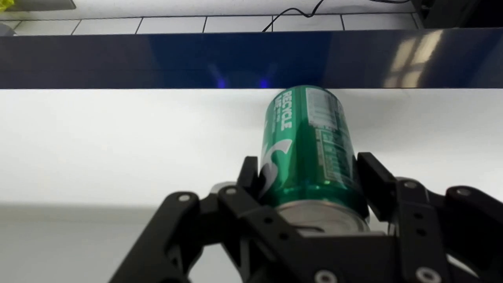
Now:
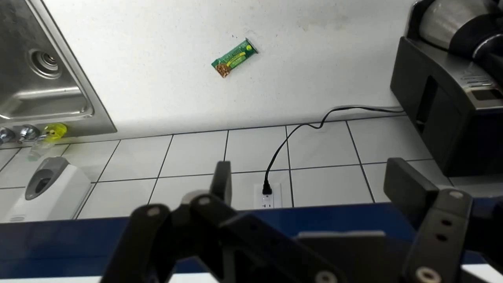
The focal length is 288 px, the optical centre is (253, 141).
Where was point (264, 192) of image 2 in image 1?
hidden
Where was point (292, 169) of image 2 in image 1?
hidden
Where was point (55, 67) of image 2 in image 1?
out of view
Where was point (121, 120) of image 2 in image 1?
out of view
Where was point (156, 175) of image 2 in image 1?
hidden
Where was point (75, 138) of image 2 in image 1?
[27, 14]
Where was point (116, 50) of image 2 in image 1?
out of view
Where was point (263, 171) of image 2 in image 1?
hidden
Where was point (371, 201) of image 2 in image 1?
hidden
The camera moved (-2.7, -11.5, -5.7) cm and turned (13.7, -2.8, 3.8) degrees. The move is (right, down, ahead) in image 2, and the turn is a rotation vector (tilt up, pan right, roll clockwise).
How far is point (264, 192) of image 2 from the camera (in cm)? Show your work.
Same point in image 1: hidden, so can't triangulate
Depth: about 77.3 cm
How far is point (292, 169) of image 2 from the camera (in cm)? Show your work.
Same point in image 1: hidden, so can't triangulate
Depth: about 82.5 cm
